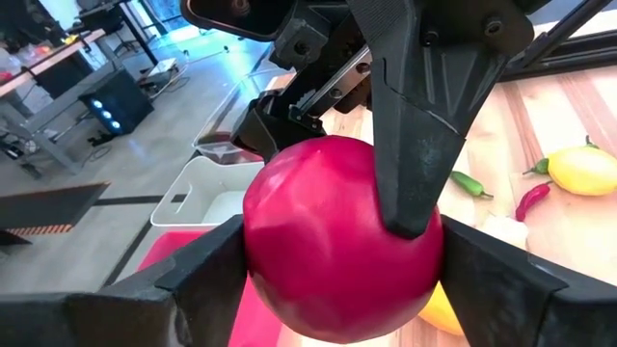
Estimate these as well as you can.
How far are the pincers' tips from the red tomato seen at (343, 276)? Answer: I'd put it at 3.0 cm.
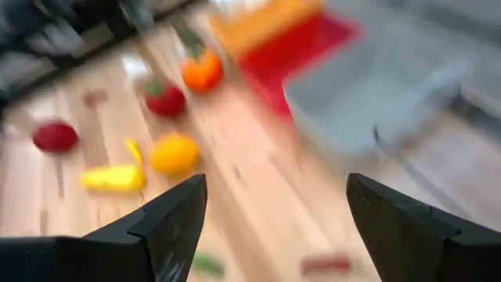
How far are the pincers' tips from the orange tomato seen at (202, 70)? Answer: I'd put it at 38.2 cm.
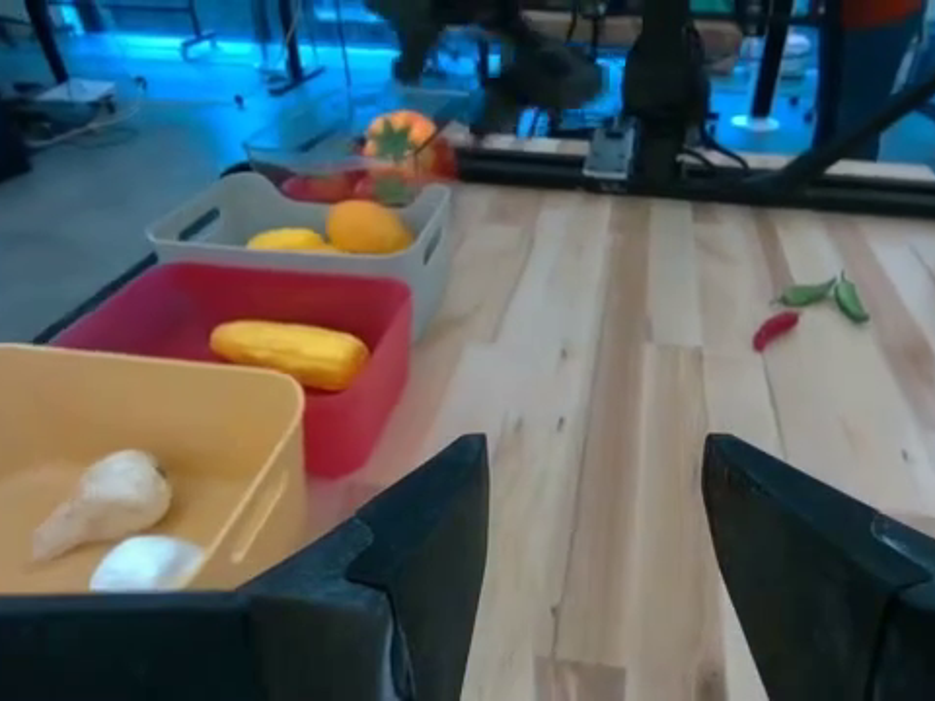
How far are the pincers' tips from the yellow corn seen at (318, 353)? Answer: I'd put it at 32.8 cm.
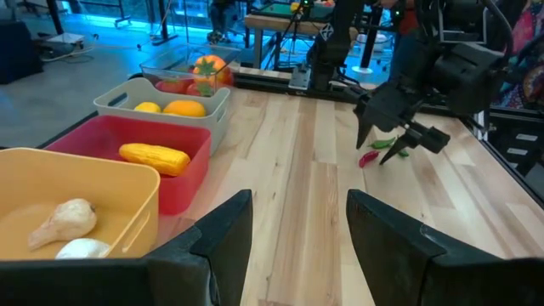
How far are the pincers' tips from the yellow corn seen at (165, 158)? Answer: I'd put it at 32.9 cm.
